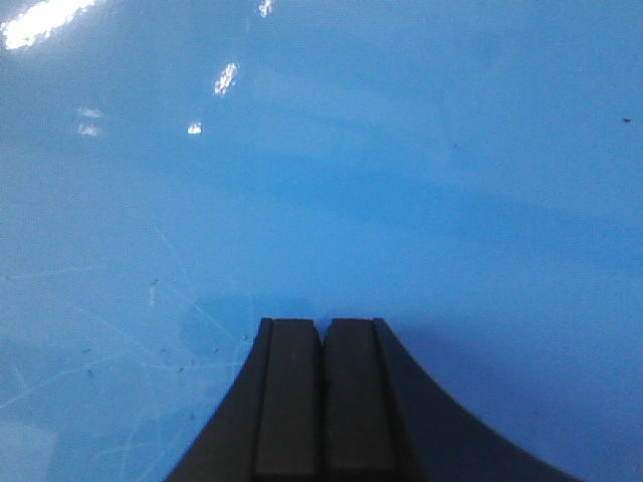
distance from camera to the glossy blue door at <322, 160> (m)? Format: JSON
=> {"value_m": 0.132}
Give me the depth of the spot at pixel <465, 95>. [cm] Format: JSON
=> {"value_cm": 13.1}
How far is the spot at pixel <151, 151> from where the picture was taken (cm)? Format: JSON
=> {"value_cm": 13.1}
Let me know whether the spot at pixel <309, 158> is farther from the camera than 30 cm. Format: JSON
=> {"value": false}
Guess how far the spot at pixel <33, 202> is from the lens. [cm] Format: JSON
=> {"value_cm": 13.1}
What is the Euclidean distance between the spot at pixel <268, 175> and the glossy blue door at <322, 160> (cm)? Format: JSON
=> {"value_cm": 1.5}
